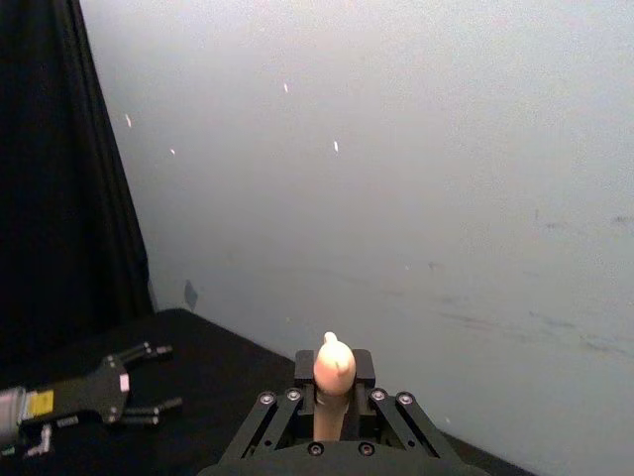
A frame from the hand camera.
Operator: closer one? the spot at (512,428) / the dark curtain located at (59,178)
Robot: spot at (512,428)
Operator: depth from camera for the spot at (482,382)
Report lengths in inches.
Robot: 17.4
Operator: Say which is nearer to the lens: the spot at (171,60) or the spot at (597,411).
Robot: spot at (597,411)
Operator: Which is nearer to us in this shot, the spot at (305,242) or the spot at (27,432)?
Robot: spot at (27,432)
